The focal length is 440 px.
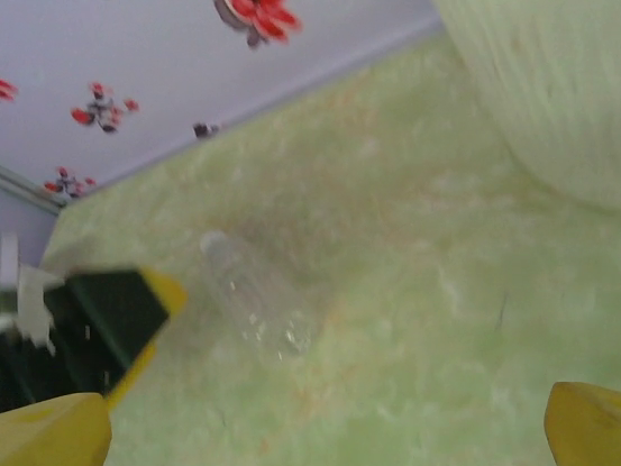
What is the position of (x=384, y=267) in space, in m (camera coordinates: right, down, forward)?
(0.061, 0.029, 0.358)

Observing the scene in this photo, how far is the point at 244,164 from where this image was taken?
1.770ft

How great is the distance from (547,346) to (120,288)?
0.253 m

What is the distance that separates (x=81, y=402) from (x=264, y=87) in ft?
1.773

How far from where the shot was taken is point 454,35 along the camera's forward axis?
235 mm

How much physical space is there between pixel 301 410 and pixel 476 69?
27.2 centimetres

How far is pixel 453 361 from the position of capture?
0.294m

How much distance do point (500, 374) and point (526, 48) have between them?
0.192m

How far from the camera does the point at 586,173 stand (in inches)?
10.14

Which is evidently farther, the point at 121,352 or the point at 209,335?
the point at 209,335

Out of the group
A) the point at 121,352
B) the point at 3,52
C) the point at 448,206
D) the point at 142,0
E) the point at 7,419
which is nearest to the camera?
the point at 7,419

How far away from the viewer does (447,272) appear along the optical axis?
0.325 metres

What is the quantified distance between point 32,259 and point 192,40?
1.800ft

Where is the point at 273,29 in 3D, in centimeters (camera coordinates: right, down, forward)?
(-4.3, -23.4, 50.5)

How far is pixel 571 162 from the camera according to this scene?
0.256 m

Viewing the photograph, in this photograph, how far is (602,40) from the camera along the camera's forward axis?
6.45 inches

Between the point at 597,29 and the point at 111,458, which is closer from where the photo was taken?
the point at 597,29

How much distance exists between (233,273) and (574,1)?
0.961ft

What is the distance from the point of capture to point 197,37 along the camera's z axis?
20.60 inches

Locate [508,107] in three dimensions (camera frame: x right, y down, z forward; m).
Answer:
(0.116, -0.074, 0.254)

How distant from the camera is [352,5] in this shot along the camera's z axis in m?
0.471

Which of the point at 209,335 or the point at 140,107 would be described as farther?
the point at 140,107

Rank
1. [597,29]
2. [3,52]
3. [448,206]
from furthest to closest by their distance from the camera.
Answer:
1. [3,52]
2. [448,206]
3. [597,29]
